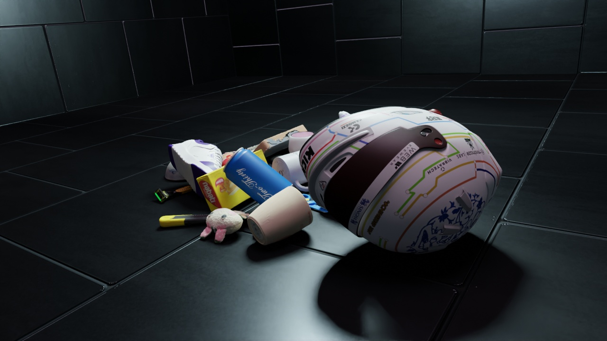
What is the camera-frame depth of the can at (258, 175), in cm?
94.8
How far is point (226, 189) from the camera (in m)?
1.001
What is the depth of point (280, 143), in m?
1.373
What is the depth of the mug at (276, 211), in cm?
83.9
